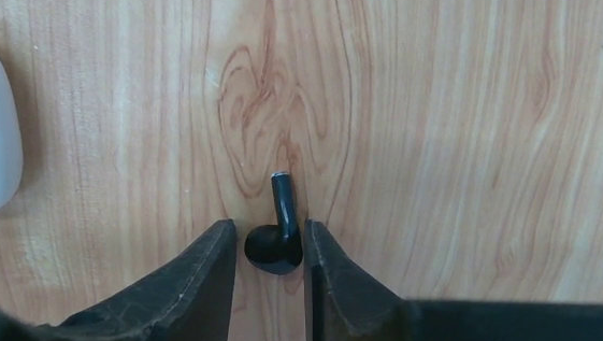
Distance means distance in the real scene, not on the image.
Q: The spot at (580, 258) is how far from the spot at (269, 264)?
A: About 4.3 inches.
Q: The spot at (329, 71) is how far from the spot at (457, 171)?
A: About 2.1 inches.
Q: The spot at (145, 228) is how far from the spot at (5, 257)?
A: About 1.9 inches.
Q: The spot at (457, 171) — depth?
A: About 6.0 inches.
Q: Which one is farther, camera-wise: the spot at (329, 71) or the spot at (580, 258)?
A: The spot at (580, 258).
Q: Depth to the spot at (5, 257), please.
A: About 5.8 inches.
Q: What is the distance between the camera and the spot at (269, 264)?
A: About 5.8 inches.
